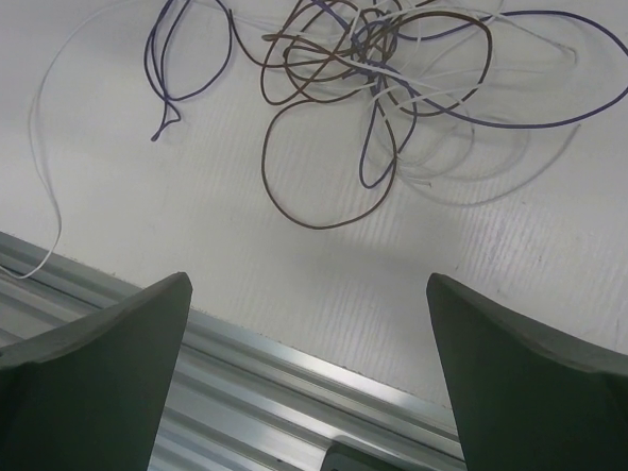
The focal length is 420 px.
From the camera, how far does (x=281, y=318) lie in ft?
0.971

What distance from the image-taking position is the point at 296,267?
29.2 cm

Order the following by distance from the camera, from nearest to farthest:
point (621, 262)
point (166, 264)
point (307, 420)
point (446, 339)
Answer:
point (446, 339)
point (621, 262)
point (307, 420)
point (166, 264)

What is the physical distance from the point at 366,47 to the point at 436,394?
0.772ft

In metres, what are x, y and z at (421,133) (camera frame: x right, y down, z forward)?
(0.070, -0.067, 0.271)

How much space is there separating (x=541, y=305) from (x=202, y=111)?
0.263 metres

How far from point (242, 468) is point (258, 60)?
29.4 cm

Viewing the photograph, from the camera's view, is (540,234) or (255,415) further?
(255,415)

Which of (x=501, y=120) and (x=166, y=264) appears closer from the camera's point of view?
(x=501, y=120)

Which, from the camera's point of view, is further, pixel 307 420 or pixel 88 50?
pixel 88 50

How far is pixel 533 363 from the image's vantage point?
81 mm

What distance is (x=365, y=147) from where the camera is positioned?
27.9 centimetres

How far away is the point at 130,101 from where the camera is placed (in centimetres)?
31.4

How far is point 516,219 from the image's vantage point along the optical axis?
261 mm

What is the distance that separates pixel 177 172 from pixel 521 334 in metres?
0.270

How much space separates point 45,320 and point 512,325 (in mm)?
363

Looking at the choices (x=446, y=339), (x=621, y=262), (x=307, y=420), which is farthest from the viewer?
(x=307, y=420)

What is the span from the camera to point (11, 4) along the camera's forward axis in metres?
0.332

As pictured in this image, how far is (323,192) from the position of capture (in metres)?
0.286

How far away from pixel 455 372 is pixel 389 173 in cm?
17.3

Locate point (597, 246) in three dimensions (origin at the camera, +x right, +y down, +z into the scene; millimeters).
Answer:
(172, 6, 253)

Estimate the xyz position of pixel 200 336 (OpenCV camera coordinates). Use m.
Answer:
(-0.084, 0.074, 0.310)

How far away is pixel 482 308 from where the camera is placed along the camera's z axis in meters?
0.107
